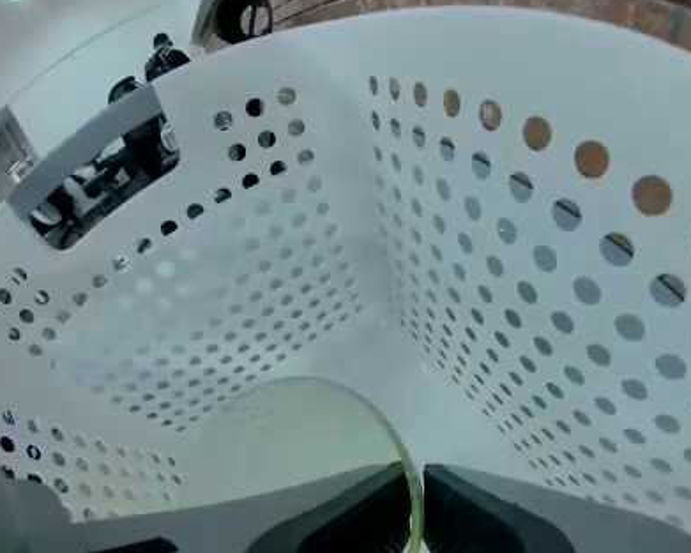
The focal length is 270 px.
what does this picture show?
A wrist camera view into a white plastic basket full of round holes, with dark gripper fingers at a pale, round-edged item inside and a room visible beyond the rim.
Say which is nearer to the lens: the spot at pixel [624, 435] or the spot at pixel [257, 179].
The spot at pixel [624, 435].
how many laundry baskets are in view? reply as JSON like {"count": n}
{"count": 1}
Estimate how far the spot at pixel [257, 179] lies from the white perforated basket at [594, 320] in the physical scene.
15.7 cm.
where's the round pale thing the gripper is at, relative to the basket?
The pale round-edged item is inside the white basket.
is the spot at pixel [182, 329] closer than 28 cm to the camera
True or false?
True.
